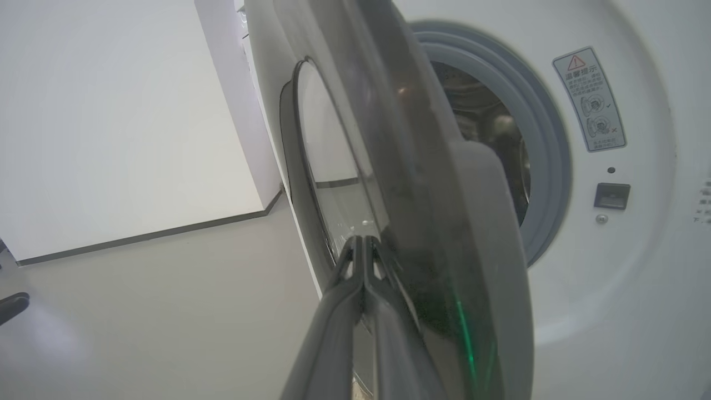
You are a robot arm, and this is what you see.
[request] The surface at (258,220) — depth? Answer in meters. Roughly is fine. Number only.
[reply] 1.80
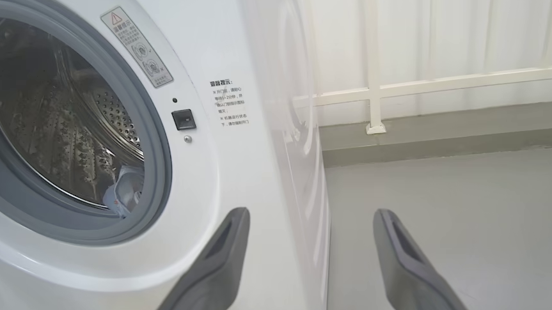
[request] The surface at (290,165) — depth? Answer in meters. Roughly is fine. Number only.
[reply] 0.40
